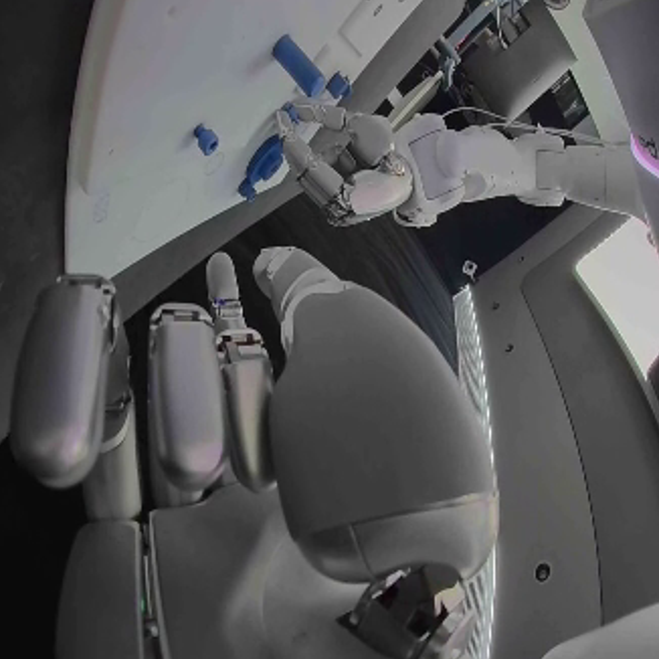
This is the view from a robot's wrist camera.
The distance between the lens and pixel (344,21) is 0.191 m.
The distance between the lens and pixel (144,281) is 0.267 m.
From the lens, pixel (166,53) is about 0.077 m away.
Measured from the camera, pixel (265,199) is 0.480 m away.
Relative to the camera, pixel (231,209) sits at a depth of 0.356 m.
Pixel (403,267) and pixel (144,281) sit about 2.199 m from each other.
